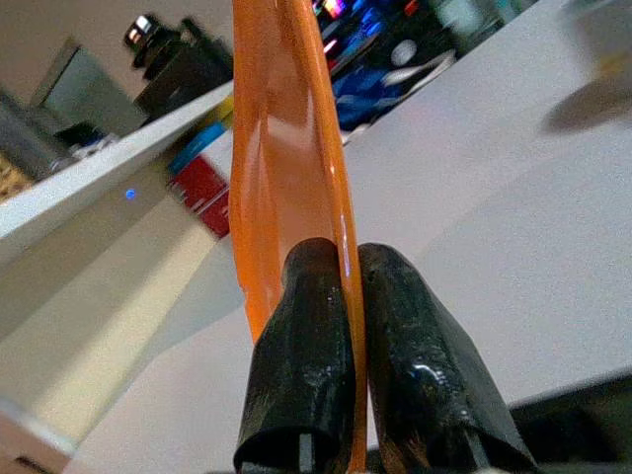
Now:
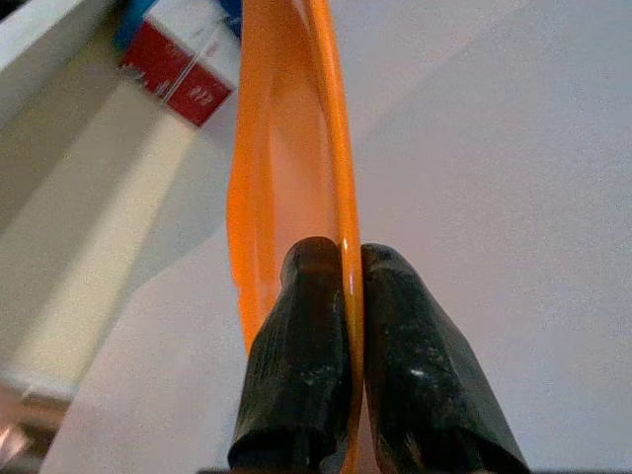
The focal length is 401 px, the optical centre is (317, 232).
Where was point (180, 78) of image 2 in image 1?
[213, 198]
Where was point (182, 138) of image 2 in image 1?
[206, 245]
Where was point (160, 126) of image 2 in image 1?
[190, 234]
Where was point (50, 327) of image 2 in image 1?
[70, 385]
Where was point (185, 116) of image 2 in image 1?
[211, 228]
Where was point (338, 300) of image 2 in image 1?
on the gripper
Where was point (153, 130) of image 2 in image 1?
[183, 235]
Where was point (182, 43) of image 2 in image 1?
[223, 174]
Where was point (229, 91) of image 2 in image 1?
hidden
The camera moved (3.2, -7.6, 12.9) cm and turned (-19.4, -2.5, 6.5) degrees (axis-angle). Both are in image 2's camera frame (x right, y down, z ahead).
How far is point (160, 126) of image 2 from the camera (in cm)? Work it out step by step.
In image 1: (190, 234)
Lens distortion: small
Corrected for the turn = (190, 234) rotated by (19.4, 2.5, -6.5) degrees = (196, 109)
Parallax in x = 196 - 160 = 36 px
Pixels from centre = 196 - 317 = -121 px
Depth = (focal length * move right - pixels from centre * move ahead) / parallax = (401 * 3.2 - (-121) * 12.9) / 36 = (1283.2 - (-1560.9)) / 36 = 2844.1 / 36 = 79.0 cm
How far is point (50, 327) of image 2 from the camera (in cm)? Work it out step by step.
In image 1: (70, 385)
Lens distortion: small
Corrected for the turn = (70, 385) rotated by (19.4, 2.5, -6.5) degrees = (120, 264)
Parallax in x = 120 - 50 = 70 px
Pixels from centre = 120 - 317 = -197 px
Depth = (focal length * move right - pixels from centre * move ahead) / parallax = (401 * 3.2 - (-197) * 12.9) / 70 = (1283.2 - (-2541.3)) / 70 = 3824.5 / 70 = 54.6 cm
